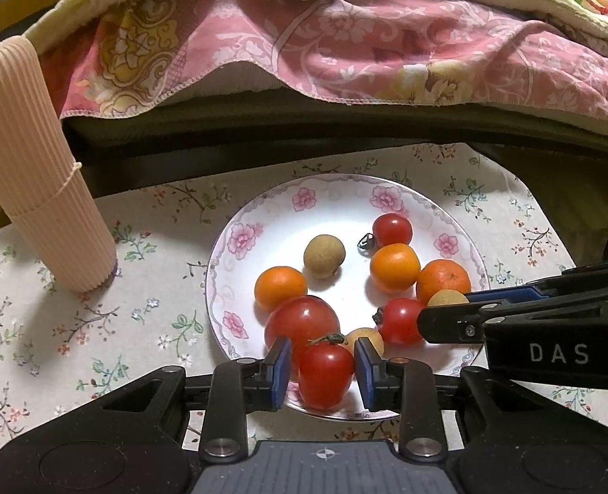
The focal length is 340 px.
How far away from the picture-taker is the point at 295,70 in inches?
8.52

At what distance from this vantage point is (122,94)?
207 millimetres

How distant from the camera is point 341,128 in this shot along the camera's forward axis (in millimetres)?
268

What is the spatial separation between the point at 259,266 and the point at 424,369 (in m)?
0.158

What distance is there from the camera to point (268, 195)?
0.249 metres

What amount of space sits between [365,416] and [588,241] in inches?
28.77

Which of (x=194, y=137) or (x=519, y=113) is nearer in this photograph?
(x=194, y=137)

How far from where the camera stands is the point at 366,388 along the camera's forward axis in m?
0.101

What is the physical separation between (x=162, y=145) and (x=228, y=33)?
11.1 cm

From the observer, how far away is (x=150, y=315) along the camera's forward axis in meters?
0.221

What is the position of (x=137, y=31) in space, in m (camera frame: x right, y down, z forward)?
(-0.127, -0.162, 0.198)

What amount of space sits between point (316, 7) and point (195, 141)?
14.0cm

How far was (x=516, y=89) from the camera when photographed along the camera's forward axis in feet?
0.807

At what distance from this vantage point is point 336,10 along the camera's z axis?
203 mm

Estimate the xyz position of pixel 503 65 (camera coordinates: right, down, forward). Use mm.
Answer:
(171, -164, 234)

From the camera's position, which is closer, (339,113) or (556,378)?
(556,378)

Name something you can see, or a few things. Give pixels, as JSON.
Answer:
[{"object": "bed", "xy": [372, 108]}]

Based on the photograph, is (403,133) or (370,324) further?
(403,133)
